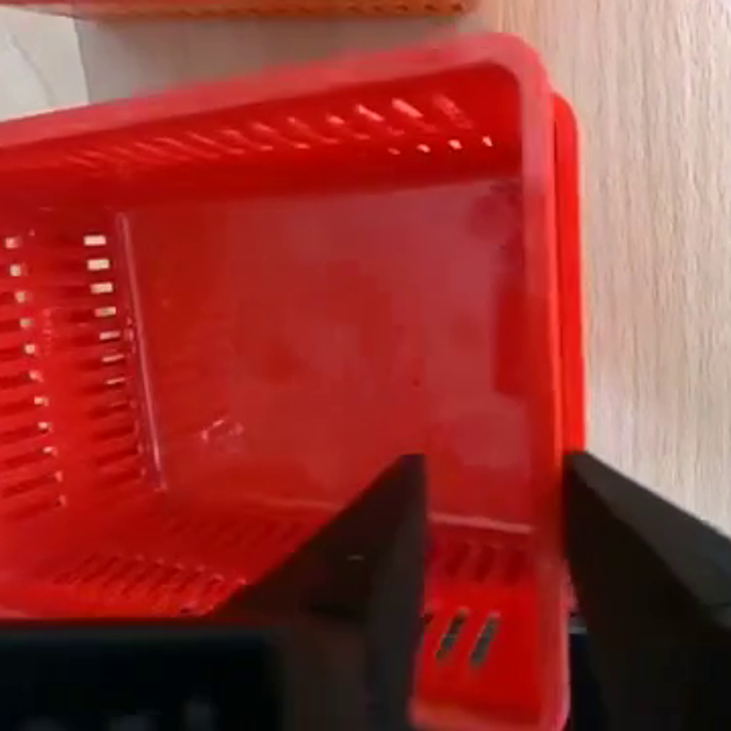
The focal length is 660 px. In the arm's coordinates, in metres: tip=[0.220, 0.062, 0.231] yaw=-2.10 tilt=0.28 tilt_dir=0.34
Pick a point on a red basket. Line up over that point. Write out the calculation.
Red basket: at (236, 273)
Spot straight below the gripper: (559, 320)
Error right in the picture ≈ -0.089 m
Error up in the picture ≈ 0.030 m
Picture right, in the arm's axes = (cos(yaw), sin(yaw)) = (cos(-2.10), sin(-2.10)) = (-0.505, -0.863)
Picture up, in the arm's axes = (-sin(yaw), cos(yaw)) = (0.863, -0.505)
Move = error right × picture right + error up × picture up = -0.089 × (-0.505, -0.863) + 0.030 × (0.863, -0.505) = (0.071, 0.062) m
New position = tip + move = (0.220, 0.062) + (0.071, 0.062) = (0.291, 0.124) m
Length of the move = √(0.071² + 0.062²) = 0.094 m
Already lined up (within 0.02 m)? 0.094 ≥ 0.02, so no
